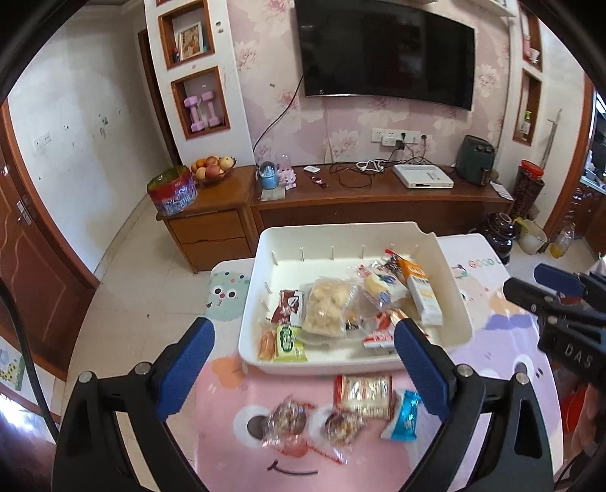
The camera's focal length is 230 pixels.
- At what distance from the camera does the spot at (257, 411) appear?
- 282 millimeters.
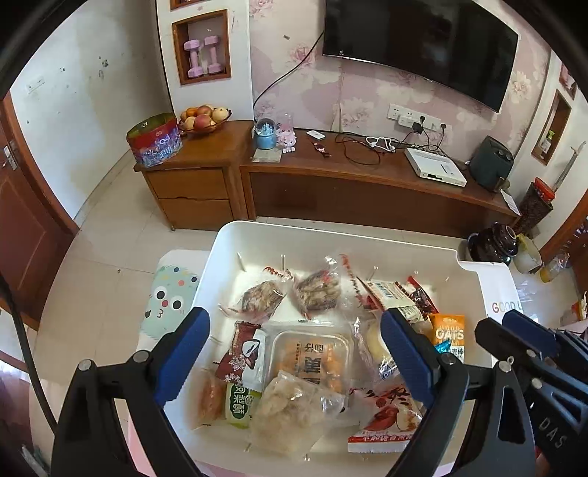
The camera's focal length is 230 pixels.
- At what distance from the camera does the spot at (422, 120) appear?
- 973 millimeters.
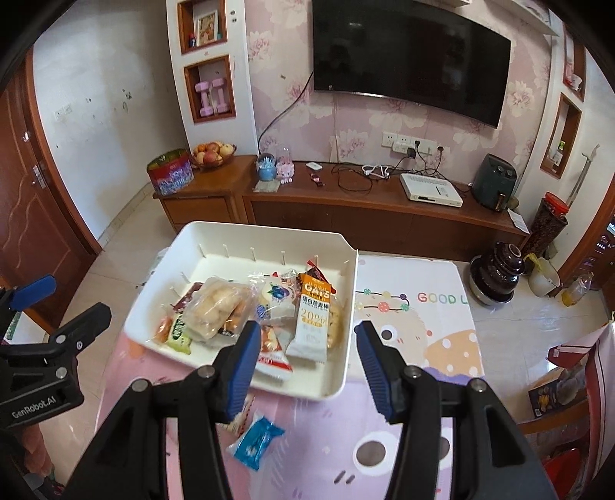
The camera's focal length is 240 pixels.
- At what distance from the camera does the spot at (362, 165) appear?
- 1307 millimeters.
